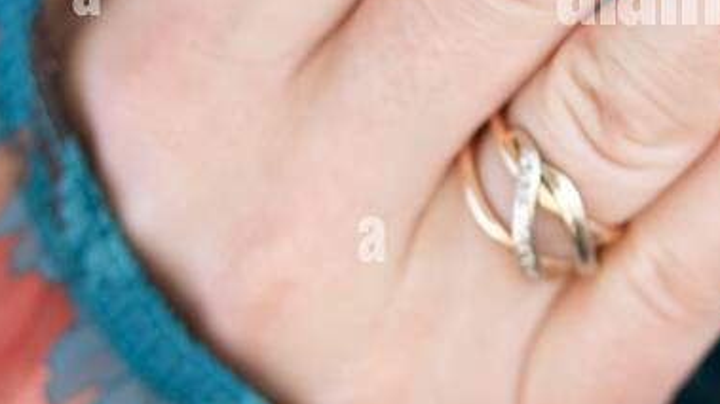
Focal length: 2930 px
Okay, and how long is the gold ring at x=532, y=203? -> It measures roughly 2.2 cm.
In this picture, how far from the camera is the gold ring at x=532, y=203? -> 35.0 cm.
